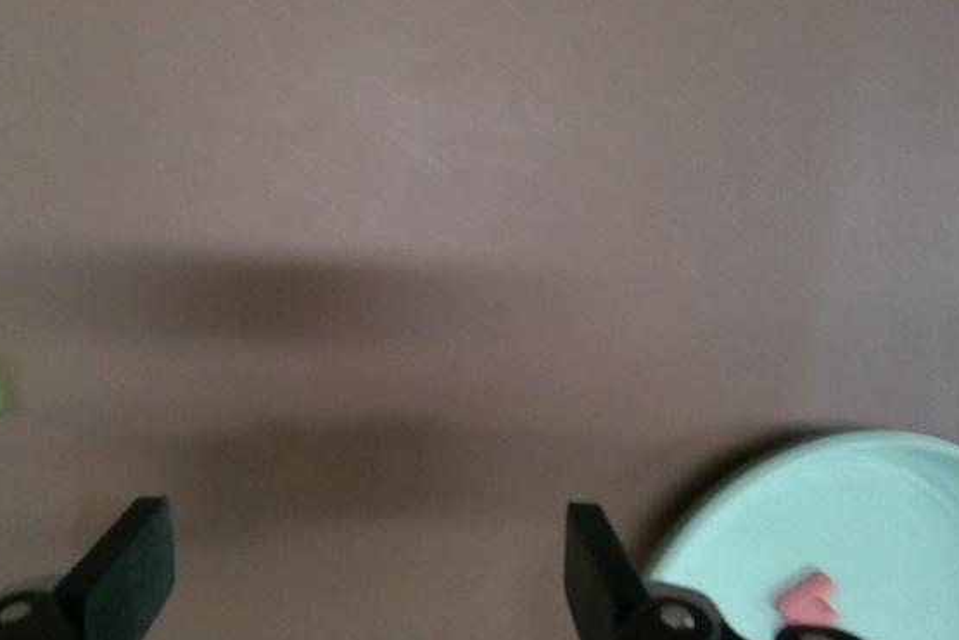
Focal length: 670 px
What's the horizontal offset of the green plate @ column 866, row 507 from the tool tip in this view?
Approximately 7.9 in to the right.

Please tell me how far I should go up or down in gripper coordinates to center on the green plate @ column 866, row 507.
It's 2.1 in down in the gripper's frame.

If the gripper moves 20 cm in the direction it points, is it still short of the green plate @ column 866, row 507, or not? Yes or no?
no

